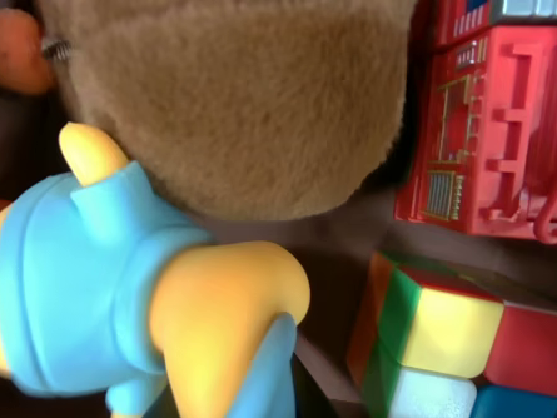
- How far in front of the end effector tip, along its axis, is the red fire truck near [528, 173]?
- It's 0.015 meters.
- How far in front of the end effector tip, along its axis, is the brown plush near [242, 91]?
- It's 0.014 meters.
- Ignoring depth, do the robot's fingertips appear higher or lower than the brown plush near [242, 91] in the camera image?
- The robot's fingertips are lower in the camera image.
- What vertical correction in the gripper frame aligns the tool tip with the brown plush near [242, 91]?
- The up/down move of the end effector in its own frame that lines it up with the brown plush near [242, 91] is 0.061 meters up.
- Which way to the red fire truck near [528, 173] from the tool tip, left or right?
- Hmm, right.
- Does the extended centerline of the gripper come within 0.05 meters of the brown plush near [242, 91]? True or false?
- False.
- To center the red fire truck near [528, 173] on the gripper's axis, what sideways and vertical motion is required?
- The gripper should go 0.064 meters to the right and 0.043 meters up.
